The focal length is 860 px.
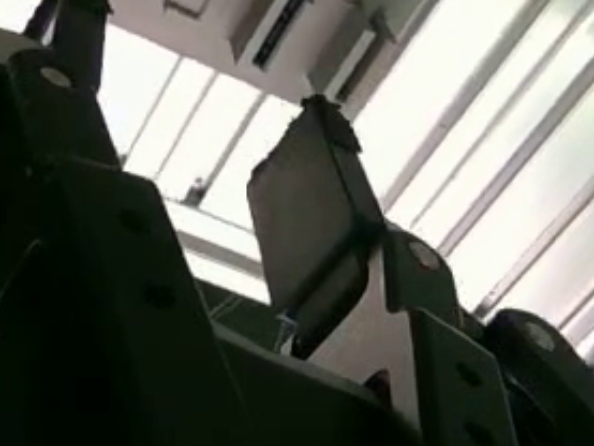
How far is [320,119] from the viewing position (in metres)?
0.151

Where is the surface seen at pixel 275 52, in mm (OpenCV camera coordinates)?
(-8, -62, 311)

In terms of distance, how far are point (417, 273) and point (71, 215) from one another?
5.4 centimetres

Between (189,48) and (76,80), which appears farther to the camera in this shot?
(189,48)

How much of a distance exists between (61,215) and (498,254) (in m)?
0.366

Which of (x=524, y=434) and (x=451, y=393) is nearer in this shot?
(x=451, y=393)

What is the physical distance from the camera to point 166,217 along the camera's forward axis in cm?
9.0

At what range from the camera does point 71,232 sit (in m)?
0.082

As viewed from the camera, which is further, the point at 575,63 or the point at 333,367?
the point at 575,63

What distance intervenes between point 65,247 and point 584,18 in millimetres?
322

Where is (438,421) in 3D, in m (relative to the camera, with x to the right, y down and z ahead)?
(0.013, 0.019, 0.090)

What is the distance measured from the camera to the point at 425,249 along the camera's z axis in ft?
0.421

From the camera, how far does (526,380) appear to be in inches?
4.68

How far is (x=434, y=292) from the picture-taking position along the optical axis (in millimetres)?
119

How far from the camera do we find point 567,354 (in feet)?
0.409

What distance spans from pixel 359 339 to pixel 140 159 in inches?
10.80

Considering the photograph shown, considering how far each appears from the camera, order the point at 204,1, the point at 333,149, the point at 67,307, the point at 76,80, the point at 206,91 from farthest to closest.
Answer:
1. the point at 206,91
2. the point at 204,1
3. the point at 333,149
4. the point at 76,80
5. the point at 67,307

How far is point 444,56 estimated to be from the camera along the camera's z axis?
36.3 centimetres

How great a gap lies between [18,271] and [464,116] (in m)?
0.314

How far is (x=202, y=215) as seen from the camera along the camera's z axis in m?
0.396

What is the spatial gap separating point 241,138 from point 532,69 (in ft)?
0.408

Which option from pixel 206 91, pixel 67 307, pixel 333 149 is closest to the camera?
pixel 67 307

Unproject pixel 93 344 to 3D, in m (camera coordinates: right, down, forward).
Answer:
(-0.018, 0.011, 0.074)
